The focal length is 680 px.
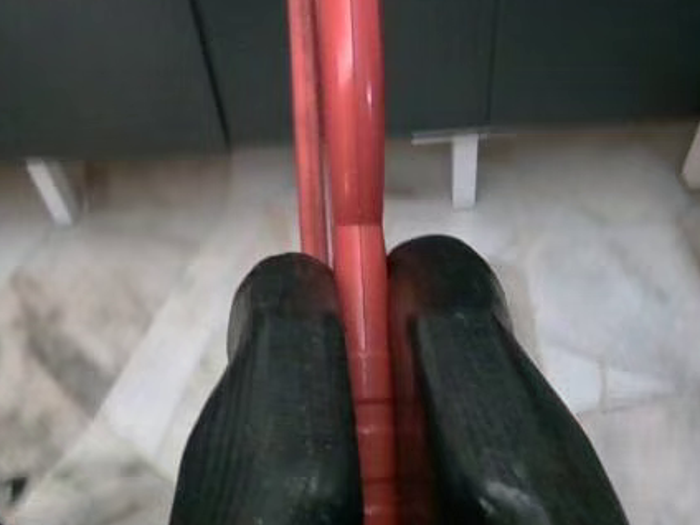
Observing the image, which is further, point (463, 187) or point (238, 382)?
point (463, 187)

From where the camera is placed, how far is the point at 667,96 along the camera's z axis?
0.903 metres

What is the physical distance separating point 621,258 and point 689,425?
0.279 meters

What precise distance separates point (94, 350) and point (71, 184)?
1.224 feet

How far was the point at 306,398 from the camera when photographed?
0.204 feet

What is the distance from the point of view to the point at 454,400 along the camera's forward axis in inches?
2.52

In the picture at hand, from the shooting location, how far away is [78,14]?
32.54 inches

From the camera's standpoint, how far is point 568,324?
0.984 meters

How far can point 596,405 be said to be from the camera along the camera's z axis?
901 millimetres

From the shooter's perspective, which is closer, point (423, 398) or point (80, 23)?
point (423, 398)

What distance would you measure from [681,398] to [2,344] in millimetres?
1005

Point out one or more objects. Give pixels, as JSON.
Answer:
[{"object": "red hanger", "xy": [337, 40]}]

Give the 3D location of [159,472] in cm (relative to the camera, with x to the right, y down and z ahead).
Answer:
(-25.5, 28.1, 88.5)

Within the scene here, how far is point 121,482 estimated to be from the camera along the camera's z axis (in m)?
0.879

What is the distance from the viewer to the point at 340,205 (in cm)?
8.9

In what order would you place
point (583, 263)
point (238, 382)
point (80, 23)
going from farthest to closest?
point (583, 263) > point (80, 23) > point (238, 382)

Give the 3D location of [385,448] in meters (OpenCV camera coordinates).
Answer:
(0.004, 0.022, 0.080)

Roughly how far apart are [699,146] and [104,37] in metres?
0.906
